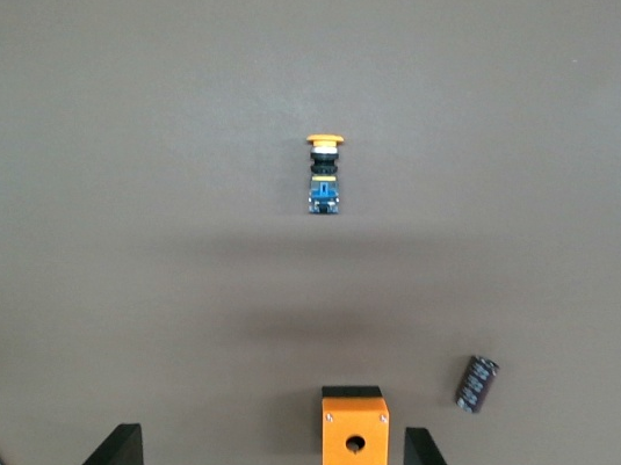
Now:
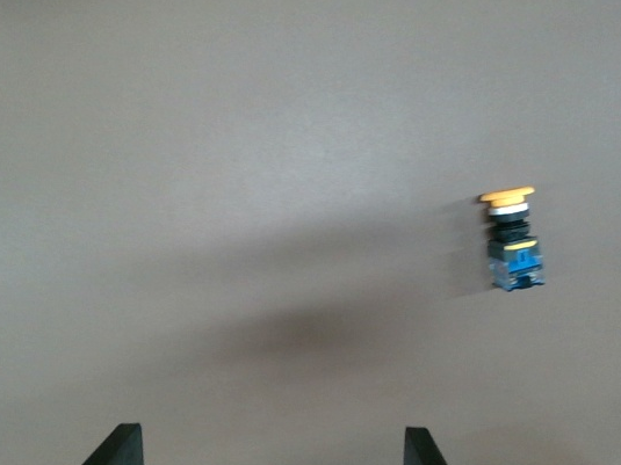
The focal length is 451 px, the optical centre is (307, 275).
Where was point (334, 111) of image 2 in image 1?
[210, 46]
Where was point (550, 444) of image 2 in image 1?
[335, 347]
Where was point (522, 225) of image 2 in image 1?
[330, 164]
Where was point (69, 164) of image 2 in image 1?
out of view
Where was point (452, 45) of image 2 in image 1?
[309, 14]
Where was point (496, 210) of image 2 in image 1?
[315, 149]
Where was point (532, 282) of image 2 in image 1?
[329, 210]
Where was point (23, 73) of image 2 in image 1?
out of view
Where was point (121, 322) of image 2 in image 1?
[14, 179]
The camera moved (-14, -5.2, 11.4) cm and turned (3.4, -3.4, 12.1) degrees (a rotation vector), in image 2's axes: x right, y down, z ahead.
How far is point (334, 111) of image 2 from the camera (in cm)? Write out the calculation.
In image 1: (210, 46)
Lens distortion: small
Without the rotation = (210, 46) rotated by (-3.4, 3.4, -12.1) degrees = (199, 103)
Parallax in x = 199 − 334 = -135 px
Pixels from centre = 199 − 307 = -108 px
Depth = (focal length × move right − pixels from centre × move ahead) ÷ parallax = (451 × (-14) − (-108) × 11.4) ÷ (-135) = (-6314 − (-1231.2)) ÷ (-135) = -5082.8 ÷ (-135) = 37.7 cm
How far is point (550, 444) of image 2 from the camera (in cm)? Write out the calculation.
In image 1: (335, 347)
Lens distortion: small
Without the rotation = (335, 347) rotated by (-3.4, 3.4, -12.1) degrees = (380, 365)
Parallax in x = 380 − 550 = -170 px
Pixels from centre = 380 − 307 = 73 px
Depth = (focal length × move right − pixels from centre × move ahead) ÷ parallax = (451 × (-14) − 73 × 11.4) ÷ (-170) = (-6314 − 832.2) ÷ (-170) = -7146.2 ÷ (-170) = 42.0 cm
